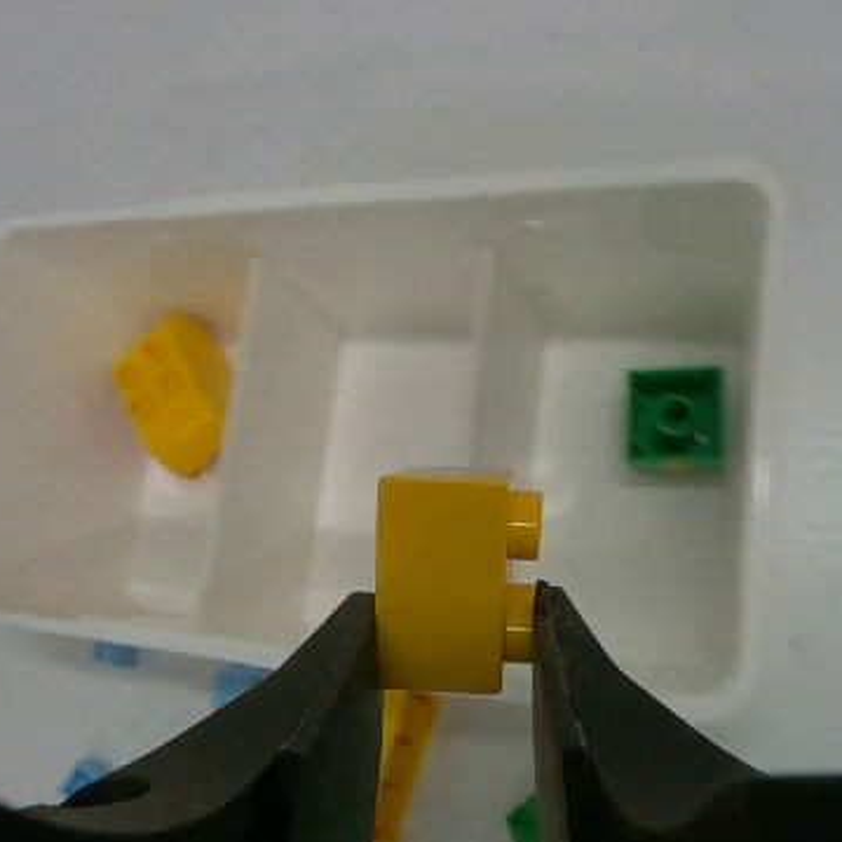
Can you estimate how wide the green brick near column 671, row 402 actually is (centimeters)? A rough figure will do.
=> around 3 centimeters
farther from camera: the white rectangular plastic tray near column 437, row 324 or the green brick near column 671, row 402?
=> the white rectangular plastic tray
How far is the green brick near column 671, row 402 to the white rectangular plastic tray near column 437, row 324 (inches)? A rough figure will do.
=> around 4 inches
